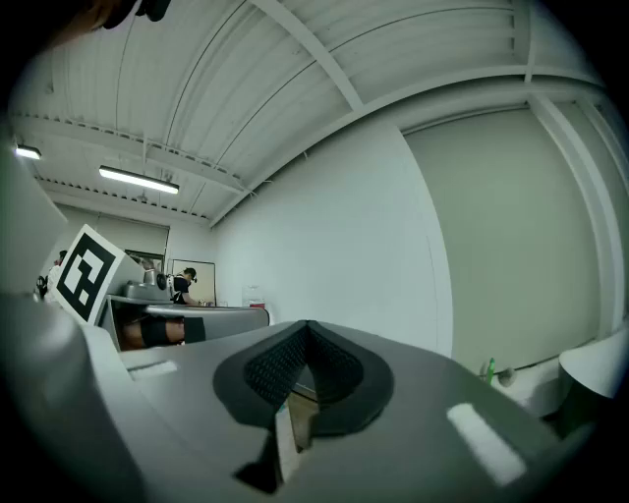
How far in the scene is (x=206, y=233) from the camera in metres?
3.275

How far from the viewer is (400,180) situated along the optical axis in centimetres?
93.7

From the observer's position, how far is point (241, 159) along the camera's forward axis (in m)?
1.718

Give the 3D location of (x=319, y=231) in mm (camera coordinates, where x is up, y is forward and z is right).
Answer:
(161, 1333, 54)

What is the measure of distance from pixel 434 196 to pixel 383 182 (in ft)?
1.354

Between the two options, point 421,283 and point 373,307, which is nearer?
point 421,283

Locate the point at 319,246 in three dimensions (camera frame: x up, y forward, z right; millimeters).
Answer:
(27, 1309, 53)

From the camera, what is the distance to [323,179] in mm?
1393

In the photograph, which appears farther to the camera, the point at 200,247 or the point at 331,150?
the point at 200,247

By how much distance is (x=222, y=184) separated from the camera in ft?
6.131

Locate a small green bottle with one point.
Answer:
(489,369)

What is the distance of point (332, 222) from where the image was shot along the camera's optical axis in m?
1.258

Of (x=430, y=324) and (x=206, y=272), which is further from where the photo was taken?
(x=206, y=272)

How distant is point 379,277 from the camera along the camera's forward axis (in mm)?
958

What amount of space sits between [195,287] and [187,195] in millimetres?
1887

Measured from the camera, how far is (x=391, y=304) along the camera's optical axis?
88.0 cm

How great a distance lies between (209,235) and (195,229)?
400 mm

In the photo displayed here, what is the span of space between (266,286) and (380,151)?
5.958 feet
